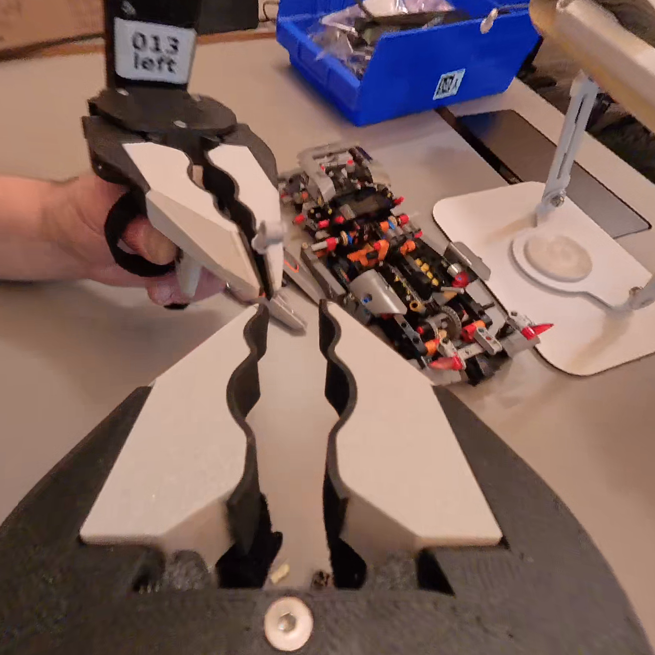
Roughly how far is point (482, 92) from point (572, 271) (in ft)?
1.135

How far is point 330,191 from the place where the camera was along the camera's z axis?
36.6 centimetres

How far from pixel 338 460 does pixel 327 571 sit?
0.664 feet

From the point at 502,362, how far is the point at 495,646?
29.0 centimetres

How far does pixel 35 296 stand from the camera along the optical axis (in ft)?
1.047

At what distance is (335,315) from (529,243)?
36.3cm

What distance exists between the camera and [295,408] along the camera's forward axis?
0.971ft

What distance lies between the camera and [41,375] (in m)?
0.280

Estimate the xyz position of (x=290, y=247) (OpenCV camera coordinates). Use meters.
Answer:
(-0.039, -0.076, 0.393)

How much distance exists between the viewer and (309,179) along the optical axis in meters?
0.375

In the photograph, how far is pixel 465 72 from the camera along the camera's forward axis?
0.557 metres

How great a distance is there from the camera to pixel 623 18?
0.296m

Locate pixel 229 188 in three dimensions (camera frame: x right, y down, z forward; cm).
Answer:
(-4.9, -6.7, 19.4)

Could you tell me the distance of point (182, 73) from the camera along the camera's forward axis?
0.230 metres

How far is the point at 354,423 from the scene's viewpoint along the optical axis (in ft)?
0.276

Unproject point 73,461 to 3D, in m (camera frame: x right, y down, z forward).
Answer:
(-0.048, 0.025, 0.070)
